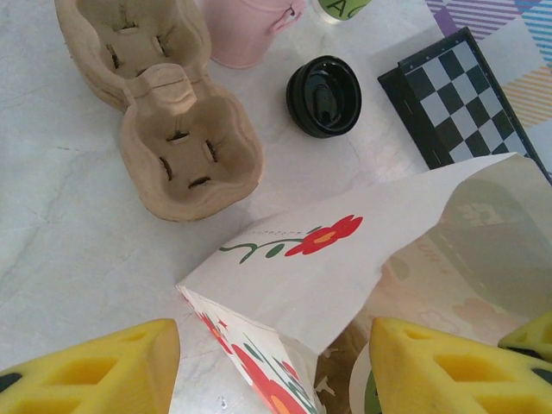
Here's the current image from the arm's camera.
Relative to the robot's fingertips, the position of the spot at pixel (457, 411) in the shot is lower.
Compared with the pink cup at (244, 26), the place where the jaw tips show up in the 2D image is lower.
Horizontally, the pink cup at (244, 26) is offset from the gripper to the left.
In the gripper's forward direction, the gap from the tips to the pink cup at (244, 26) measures 302 mm.
